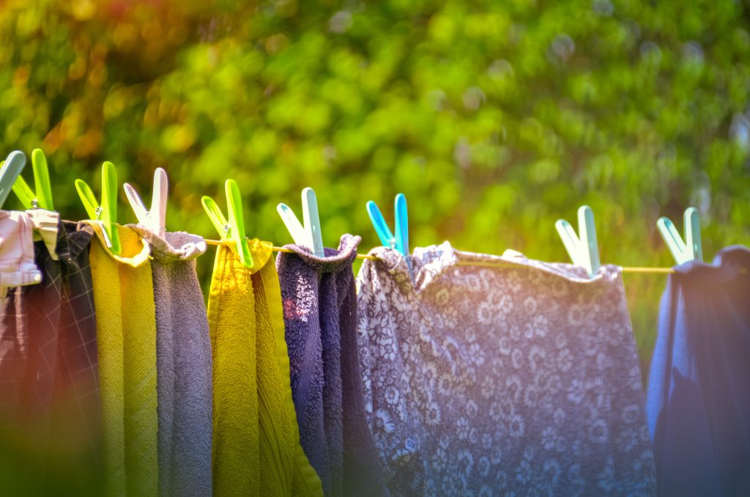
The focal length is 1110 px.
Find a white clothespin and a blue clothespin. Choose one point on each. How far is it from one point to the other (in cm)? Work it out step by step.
White clothespin: at (584, 243), depth ≈ 112.8 cm
Blue clothespin: at (400, 228), depth ≈ 102.5 cm
Offset across the image ≈ 18.9 cm
Depth offset = 112.8 − 102.5 = 10.3 cm
Distance = √(offset across the image² + depth offset²) = √(18.9² + 10.3²) = 21.5 cm
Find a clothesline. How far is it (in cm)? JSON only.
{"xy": [498, 262], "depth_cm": 107.6}
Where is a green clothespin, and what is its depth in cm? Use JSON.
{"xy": [105, 206], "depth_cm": 84.1}
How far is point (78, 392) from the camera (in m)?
0.814
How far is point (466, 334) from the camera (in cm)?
106.5
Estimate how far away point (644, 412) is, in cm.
111.7
